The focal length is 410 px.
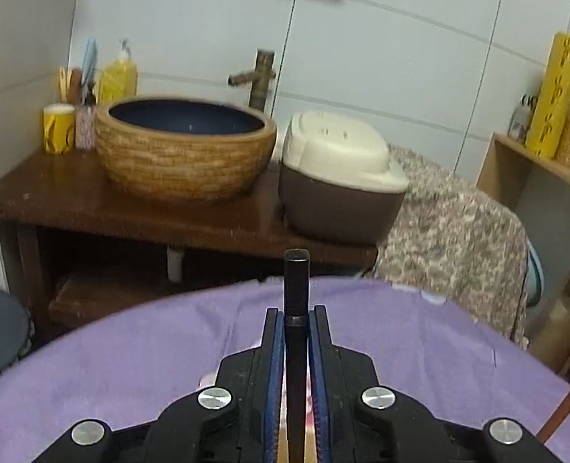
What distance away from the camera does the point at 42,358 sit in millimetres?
366

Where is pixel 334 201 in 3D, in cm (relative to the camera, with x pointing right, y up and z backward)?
(8.2, 5.0, -67.2)

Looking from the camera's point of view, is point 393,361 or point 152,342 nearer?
point 152,342

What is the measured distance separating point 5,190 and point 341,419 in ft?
2.741

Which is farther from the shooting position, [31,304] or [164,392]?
[31,304]

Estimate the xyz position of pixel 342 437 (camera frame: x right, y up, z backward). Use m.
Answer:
(0.010, -0.039, -0.070)

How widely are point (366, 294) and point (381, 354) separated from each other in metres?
0.102

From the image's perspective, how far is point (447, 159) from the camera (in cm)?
118.5

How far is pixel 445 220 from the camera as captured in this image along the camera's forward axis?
2.483ft

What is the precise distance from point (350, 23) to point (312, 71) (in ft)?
0.547

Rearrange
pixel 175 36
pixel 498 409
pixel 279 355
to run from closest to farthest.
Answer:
1. pixel 279 355
2. pixel 498 409
3. pixel 175 36

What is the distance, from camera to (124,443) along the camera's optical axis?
0.069 m

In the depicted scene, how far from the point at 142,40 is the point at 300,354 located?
41.77 inches

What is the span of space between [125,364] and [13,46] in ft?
2.300

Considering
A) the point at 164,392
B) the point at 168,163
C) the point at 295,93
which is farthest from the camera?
the point at 295,93

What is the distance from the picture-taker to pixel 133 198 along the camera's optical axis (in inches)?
29.20

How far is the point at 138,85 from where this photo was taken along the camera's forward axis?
3.292 ft

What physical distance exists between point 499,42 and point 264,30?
70.1cm

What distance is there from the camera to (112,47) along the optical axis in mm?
946

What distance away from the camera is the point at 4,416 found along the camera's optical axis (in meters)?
0.290

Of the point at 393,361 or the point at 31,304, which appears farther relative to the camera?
the point at 31,304

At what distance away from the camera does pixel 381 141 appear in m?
0.713

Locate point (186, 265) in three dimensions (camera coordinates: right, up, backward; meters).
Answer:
(-0.246, -0.087, -1.010)
